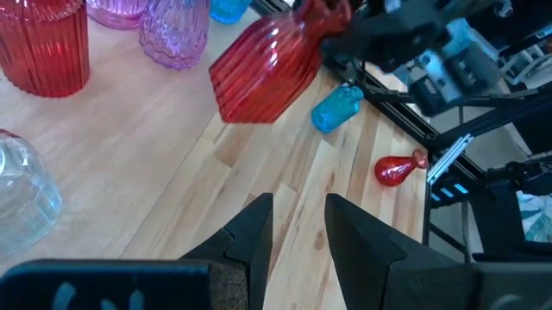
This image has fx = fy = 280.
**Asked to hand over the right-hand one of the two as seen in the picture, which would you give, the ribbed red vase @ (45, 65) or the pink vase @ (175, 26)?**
The pink vase.

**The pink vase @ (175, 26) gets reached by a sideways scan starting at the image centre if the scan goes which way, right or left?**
Left.

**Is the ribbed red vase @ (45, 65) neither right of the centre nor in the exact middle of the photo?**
Yes.

